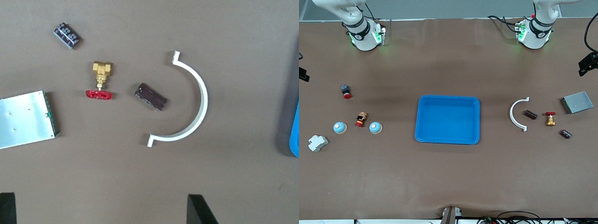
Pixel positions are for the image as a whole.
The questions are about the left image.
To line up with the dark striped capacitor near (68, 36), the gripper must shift left.
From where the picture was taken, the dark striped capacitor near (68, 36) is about 22.0 inches away.
